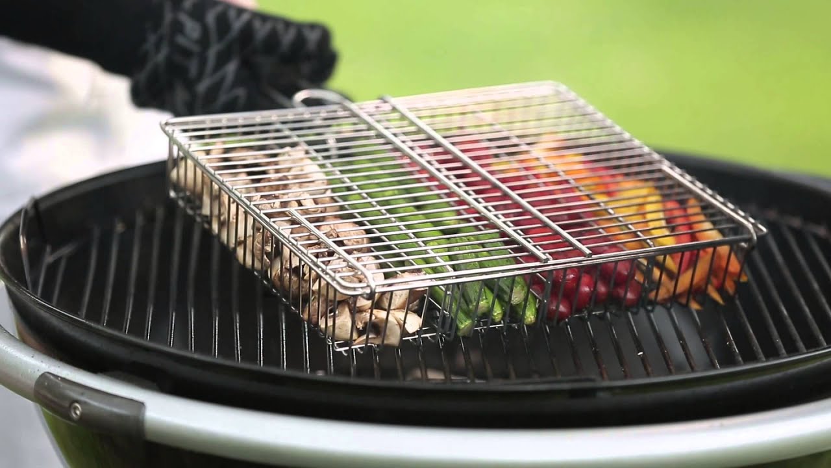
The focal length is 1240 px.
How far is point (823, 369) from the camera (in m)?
0.683
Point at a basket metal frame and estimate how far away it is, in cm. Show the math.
Position in the image: (448, 181)
Opposite edges: (169, 153), (763, 227)
Span in pixels = √((763 − 169)² + (227 − 153)²) = 599 px
Physical span ≈ 39.1 cm
Depth = focal length × physical span / span in pixels = 1240 × 39.1 / 599 = 80.9 cm
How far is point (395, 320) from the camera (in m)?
0.707
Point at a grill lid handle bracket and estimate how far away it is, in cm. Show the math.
Position in the image: (89, 406)
Opposite edges: (35, 387), (144, 426)
Span in pixels = √((144 − 35)² + (426 − 387)²) = 116 px
Physical span ≈ 6.1 cm
Depth = focal length × physical span / span in pixels = 1240 × 6.1 / 116 = 65.2 cm
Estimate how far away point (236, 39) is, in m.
0.936
